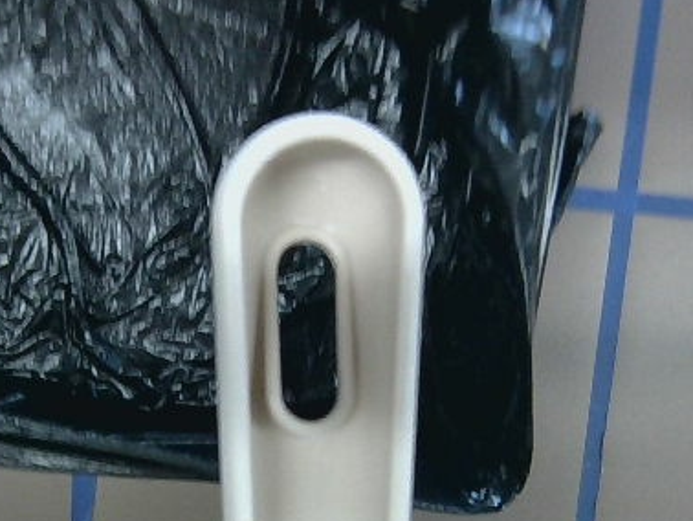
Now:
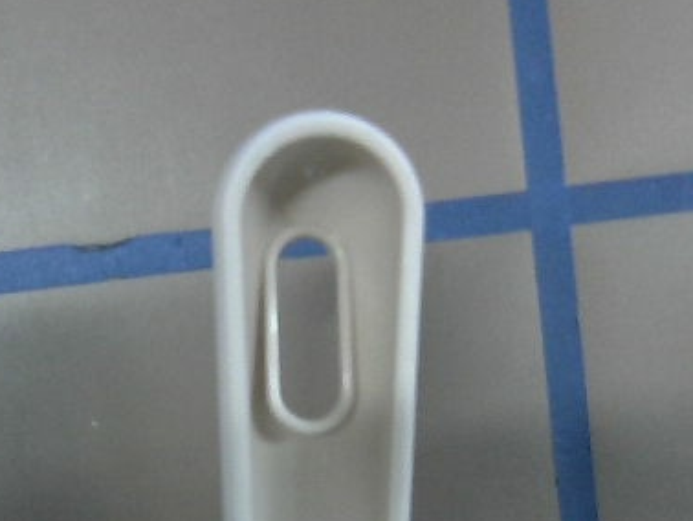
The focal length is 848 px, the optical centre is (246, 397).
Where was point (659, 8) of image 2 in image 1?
out of view
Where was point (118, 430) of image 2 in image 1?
out of view
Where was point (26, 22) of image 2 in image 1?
out of view
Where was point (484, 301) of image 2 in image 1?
out of view
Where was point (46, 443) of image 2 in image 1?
out of view
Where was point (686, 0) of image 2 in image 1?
out of view
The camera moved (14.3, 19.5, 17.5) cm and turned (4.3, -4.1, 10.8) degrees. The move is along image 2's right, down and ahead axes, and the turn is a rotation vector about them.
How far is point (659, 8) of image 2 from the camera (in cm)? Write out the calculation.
Same point in image 1: out of view, so can't triangulate
Depth ≈ 21.4 cm
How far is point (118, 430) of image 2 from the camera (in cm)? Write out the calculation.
Same point in image 1: out of view, so can't triangulate
Depth ≈ 21.1 cm
